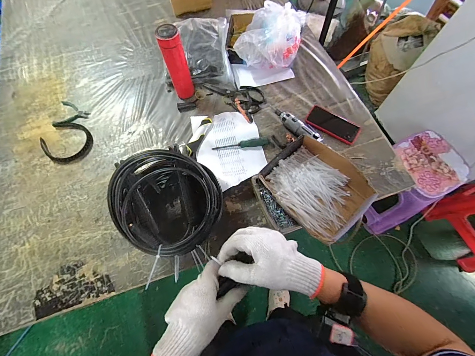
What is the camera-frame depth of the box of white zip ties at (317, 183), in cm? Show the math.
Opposite edges: (282, 150), (355, 223)
Actual size across the line of sight ≈ 27.1 cm
Size in the image = sqrt((355 - 282)^2 + (223 - 150)^2) = 103 px
Focal length ≈ 240 px
Distance = focal length * actual size / size in the image = 240 * 27.1 / 103 = 63.1 cm
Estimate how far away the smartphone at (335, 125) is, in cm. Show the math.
Opposite edges: (309, 112), (357, 137)
Actual size across the line of sight ≈ 17.9 cm
Size in the image = sqrt((357 - 309)^2 + (137 - 112)^2) = 54 px
Distance = focal length * actual size / size in the image = 240 * 17.9 / 54 = 79.6 cm
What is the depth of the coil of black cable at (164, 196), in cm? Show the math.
Opposite edges: (107, 202), (223, 202)
Actual size across the line of sight ≈ 27.1 cm
Size in the image = 223 - 107 = 116 px
Distance = focal length * actual size / size in the image = 240 * 27.1 / 116 = 56.1 cm
